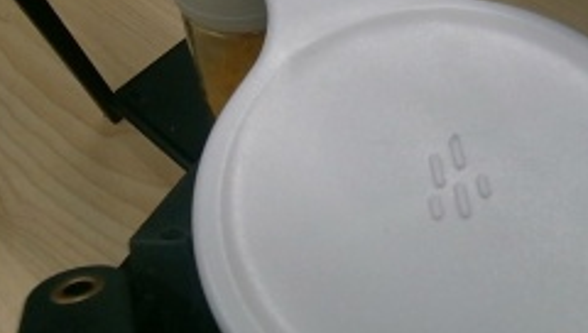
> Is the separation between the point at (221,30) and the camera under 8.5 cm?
No.
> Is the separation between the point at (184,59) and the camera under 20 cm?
No.
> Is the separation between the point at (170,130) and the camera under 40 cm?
Yes.
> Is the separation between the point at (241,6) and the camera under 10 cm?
No.
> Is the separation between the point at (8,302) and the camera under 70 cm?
Yes.
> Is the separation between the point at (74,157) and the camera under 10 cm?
No.
